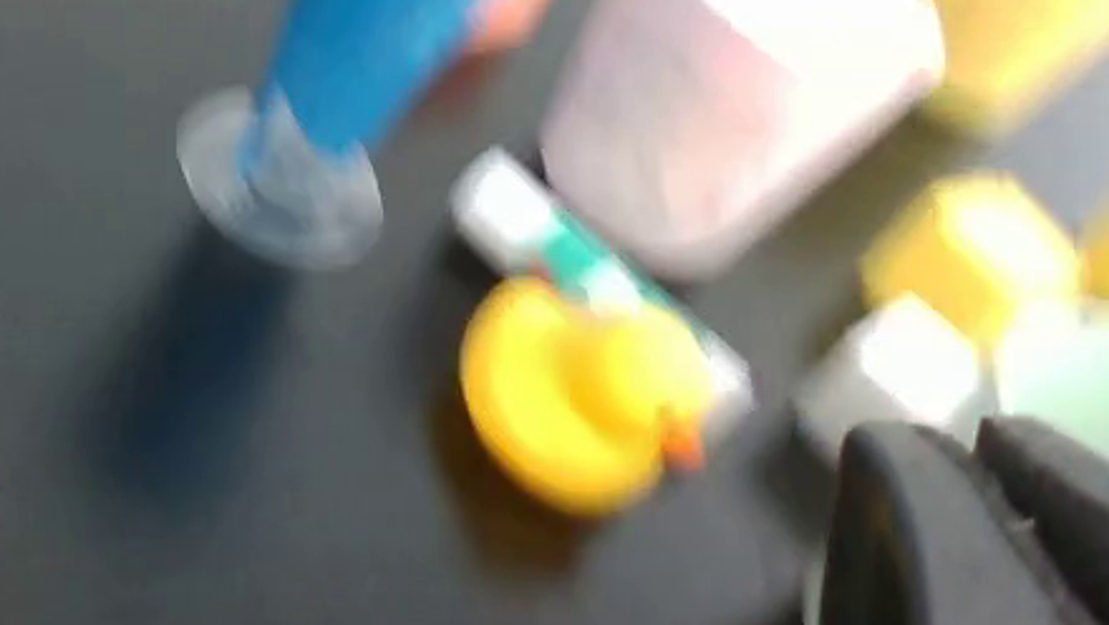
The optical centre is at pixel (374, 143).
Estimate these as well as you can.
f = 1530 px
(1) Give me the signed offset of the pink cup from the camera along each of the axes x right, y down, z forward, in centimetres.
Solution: (7.7, -0.7, 36.0)
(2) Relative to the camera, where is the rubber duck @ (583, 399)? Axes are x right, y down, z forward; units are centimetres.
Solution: (4.3, 5.3, 31.7)
